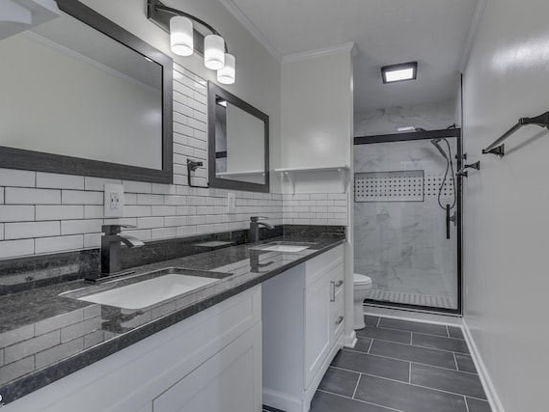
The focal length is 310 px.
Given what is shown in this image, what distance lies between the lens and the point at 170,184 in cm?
159

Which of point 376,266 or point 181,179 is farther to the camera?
point 376,266

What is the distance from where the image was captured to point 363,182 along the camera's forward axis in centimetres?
382

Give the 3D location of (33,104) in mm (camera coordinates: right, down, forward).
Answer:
(-782, -329, 1046)

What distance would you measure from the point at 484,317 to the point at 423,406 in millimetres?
682

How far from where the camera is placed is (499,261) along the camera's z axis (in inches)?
62.6

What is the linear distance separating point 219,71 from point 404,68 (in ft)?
6.33

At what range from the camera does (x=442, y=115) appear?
388 centimetres

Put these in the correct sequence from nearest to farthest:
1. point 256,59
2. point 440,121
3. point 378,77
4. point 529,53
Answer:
point 529,53
point 256,59
point 378,77
point 440,121

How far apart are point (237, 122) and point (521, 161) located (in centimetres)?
159

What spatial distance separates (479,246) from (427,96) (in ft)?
7.45

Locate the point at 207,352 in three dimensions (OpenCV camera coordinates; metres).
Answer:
(-0.20, 0.44, 0.94)

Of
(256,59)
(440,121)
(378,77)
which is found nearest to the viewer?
(256,59)

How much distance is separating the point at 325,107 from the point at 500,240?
165cm

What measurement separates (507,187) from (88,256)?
1.82m

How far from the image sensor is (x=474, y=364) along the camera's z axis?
217 centimetres

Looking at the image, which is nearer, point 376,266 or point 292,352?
point 292,352

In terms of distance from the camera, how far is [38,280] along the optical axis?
40.7 inches

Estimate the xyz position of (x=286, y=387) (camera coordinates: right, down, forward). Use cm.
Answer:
(7, 100, 173)

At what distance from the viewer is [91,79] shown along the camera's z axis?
124 centimetres

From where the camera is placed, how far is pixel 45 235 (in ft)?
3.53

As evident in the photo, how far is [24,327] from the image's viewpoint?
2.24 feet
